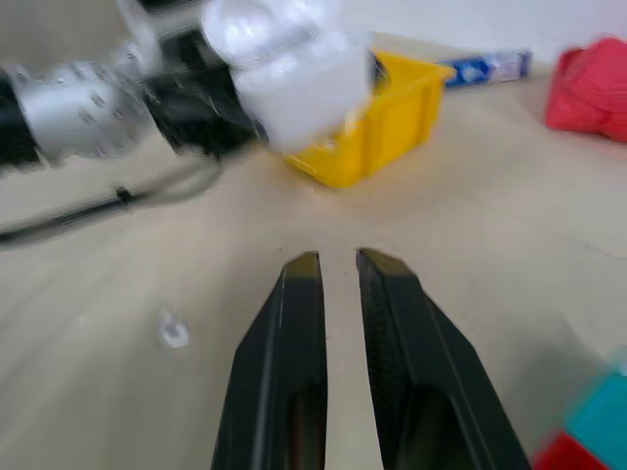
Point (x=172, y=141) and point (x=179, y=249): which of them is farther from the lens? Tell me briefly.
The more distant is point (x=179, y=249).
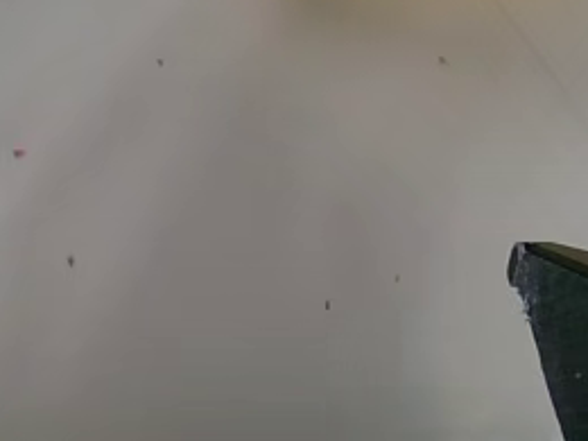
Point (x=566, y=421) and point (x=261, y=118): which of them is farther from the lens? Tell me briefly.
The more distant is point (x=261, y=118).
